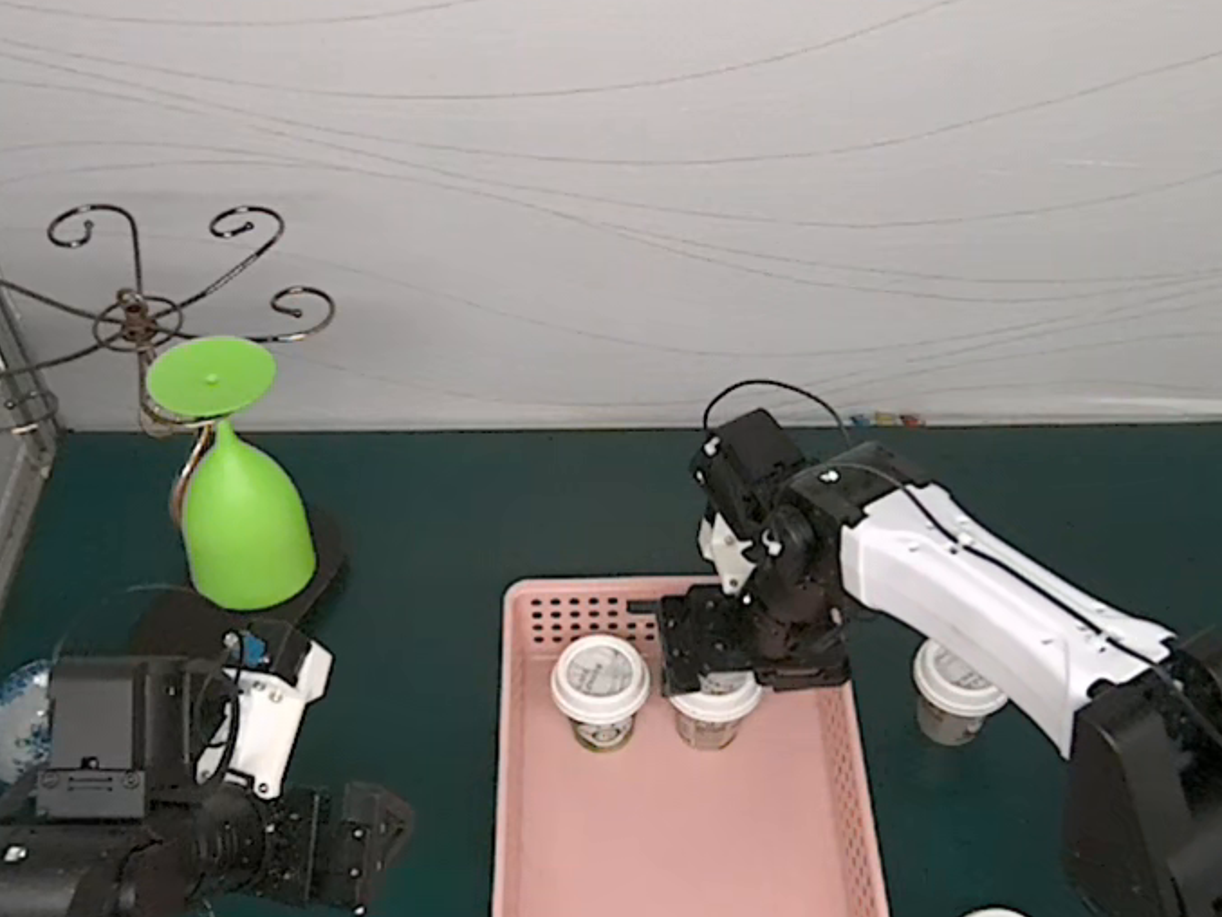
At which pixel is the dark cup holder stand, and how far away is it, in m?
(134, 320), 0.851 m
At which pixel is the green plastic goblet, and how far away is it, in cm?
(246, 535), 85.4 cm
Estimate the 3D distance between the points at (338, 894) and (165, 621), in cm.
44.3
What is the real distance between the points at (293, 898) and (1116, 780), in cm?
41.9
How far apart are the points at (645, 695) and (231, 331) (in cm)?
38.4
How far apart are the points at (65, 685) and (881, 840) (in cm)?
52.4
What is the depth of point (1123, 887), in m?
0.59
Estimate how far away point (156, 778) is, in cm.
62.9
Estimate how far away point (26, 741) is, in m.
1.00
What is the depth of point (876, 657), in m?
0.99
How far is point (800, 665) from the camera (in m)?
0.89
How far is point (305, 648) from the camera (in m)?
0.74
